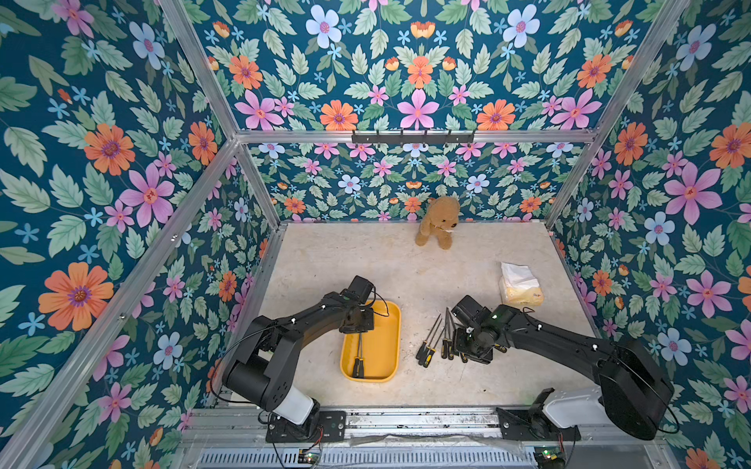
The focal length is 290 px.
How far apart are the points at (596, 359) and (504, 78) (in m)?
0.763
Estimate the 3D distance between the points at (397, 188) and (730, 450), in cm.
109.9
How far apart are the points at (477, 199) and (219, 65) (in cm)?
96.8
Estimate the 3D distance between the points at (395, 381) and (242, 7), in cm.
105.4
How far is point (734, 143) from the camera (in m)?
0.582
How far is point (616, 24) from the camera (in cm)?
73.1
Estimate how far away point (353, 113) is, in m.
0.904
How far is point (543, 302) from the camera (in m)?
0.967
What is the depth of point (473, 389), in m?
0.815
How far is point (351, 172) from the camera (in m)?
1.087
